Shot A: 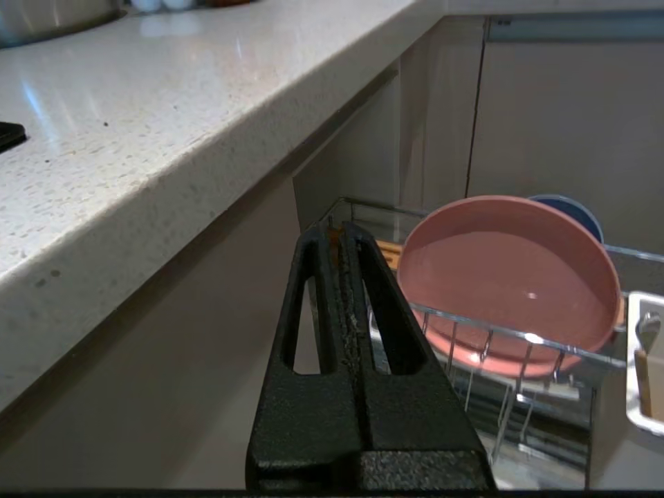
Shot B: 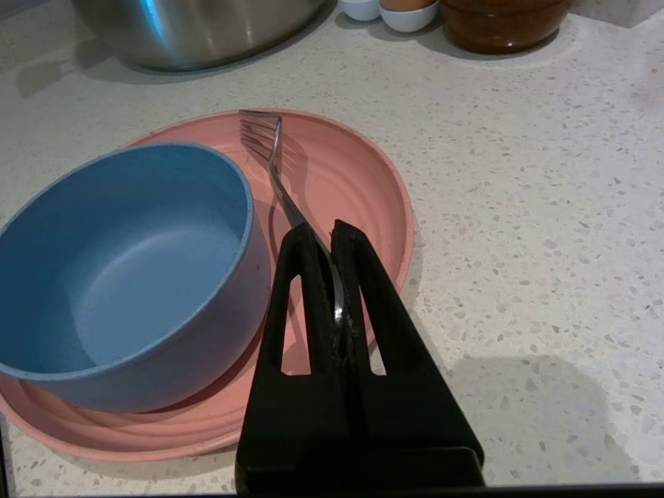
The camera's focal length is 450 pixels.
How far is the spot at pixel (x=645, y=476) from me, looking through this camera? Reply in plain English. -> Somewhere near 151 mm.
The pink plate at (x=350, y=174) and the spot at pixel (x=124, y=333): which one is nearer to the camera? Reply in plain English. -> The spot at pixel (x=124, y=333), I think.
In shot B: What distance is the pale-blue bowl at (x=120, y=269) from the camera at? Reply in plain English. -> It's roughly 227 mm from the lens.
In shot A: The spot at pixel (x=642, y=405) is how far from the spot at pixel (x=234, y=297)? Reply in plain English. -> It comes to 345 mm.
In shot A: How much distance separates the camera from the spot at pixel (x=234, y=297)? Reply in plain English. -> That's 293 mm.
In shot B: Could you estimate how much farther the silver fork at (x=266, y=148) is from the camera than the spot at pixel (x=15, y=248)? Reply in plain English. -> by 63 mm
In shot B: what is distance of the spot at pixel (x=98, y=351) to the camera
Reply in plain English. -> Roughly 201 mm from the viewpoint.
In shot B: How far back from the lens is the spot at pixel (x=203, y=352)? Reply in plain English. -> Depth: 155 mm.
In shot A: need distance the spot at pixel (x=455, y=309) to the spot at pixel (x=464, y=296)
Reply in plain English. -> Around 19 mm, point to point.
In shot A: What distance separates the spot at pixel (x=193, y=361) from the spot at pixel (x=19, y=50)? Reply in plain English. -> That's roughly 428 mm.
